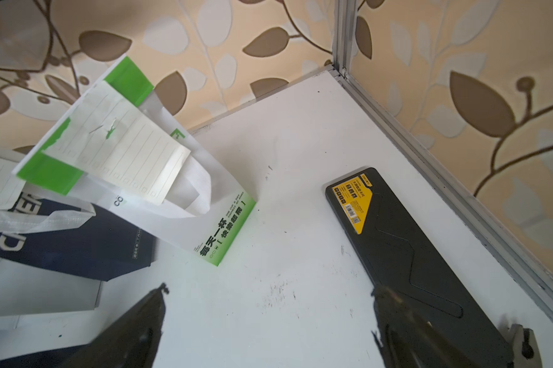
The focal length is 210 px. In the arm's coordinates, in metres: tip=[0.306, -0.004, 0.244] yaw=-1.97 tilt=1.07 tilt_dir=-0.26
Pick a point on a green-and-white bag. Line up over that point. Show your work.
Green-and-white bag: pixel (220, 225)
Where the gripper would land: (308, 321)
Error right in the picture ≈ -0.118 m
Error up in the picture ≈ 0.116 m
Picture right, in the arm's axes = (cos(yaw), sin(yaw)) = (cos(-1.97), sin(-1.97)) = (-0.389, -0.921)
Picture up, in the arm's axes = (-sin(yaw), cos(yaw)) = (0.921, -0.389)
Move = error right · picture right + error up · picture up = -0.118 · (-0.389, -0.921) + 0.116 · (0.921, -0.389) = (0.153, 0.064) m
New position = tip + move = (0.306, -0.004) + (0.153, 0.064) = (0.459, 0.060) m
Length of the move = √(0.153² + 0.064²) = 0.166 m
Lined up before the move (within 0.02 m)? 0.166 ≥ 0.02, so no
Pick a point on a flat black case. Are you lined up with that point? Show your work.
Flat black case: pixel (414, 252)
Where the gripper would land: (308, 321)
Error right in the picture ≈ 0.147 m
Error up in the picture ≈ 0.071 m
Picture right, in the arm's axes = (cos(yaw), sin(yaw)) = (cos(-1.97), sin(-1.97)) = (-0.389, -0.921)
Picture up, in the arm's axes = (-sin(yaw), cos(yaw)) = (0.921, -0.389)
Move = error right · picture right + error up · picture up = 0.147 · (-0.389, -0.921) + 0.071 · (0.921, -0.389) = (0.008, -0.163) m
New position = tip + move = (0.306, -0.004) + (0.008, -0.163) = (0.314, -0.167) m
Length of the move = √(0.008² + (-0.163)²) = 0.163 m
Lined up (within 0.02 m)? 0.163 ≥ 0.02, so no
